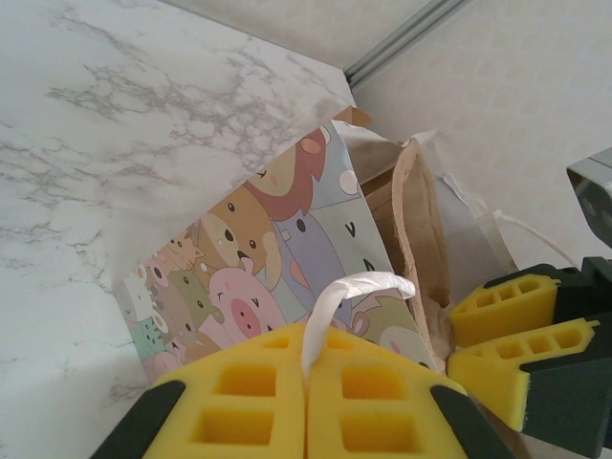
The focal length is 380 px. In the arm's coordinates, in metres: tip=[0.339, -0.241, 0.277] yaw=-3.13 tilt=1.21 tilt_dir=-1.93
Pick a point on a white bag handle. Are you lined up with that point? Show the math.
White bag handle: at (359, 286)
Where the gripper would land if it went straight down: (51, 408)
Gap right in the image ≈ -0.004 m
Gap up in the image ≈ 0.008 m
Image right, in the arm's axes = (cos(yaw), sin(yaw)) = (cos(-3.13), sin(-3.13)) = (-1.000, -0.012)
Image up, in the arm's axes = (-sin(yaw), cos(yaw)) = (0.012, -1.000)
Move = gap right × image right + gap up × image up = -0.004 × (-1.000, -0.012) + 0.008 × (0.012, -1.000) = (0.004, -0.008) m
Goal = tip + move = (0.339, -0.241) + (0.004, -0.008) = (0.343, -0.249) m
Distance to move = √(0.004² + (-0.008)²) = 0.009 m
Lined up (within 0.02 m)? 0.009 < 0.02, so yes
